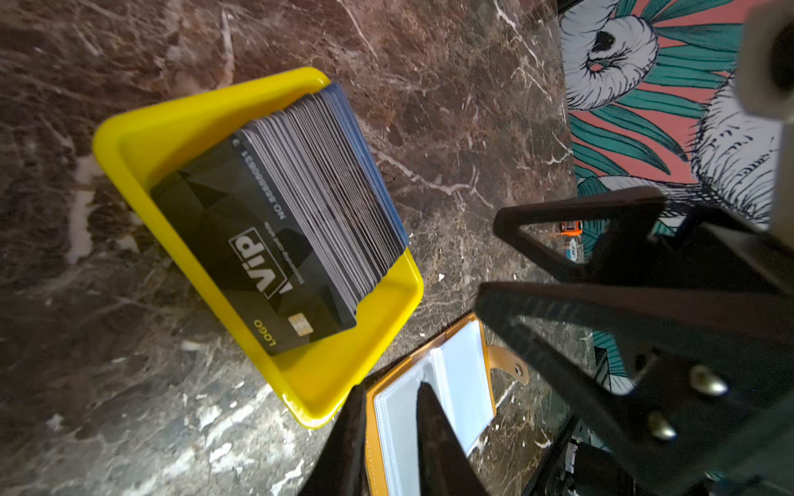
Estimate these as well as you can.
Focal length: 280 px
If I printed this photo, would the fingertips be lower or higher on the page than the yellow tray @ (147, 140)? Lower.
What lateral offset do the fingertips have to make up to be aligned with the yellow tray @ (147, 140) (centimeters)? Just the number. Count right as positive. -7.9
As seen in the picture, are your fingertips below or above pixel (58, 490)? Above.
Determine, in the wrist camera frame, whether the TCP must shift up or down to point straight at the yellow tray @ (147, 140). up
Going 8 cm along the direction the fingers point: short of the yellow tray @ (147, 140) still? Nope.
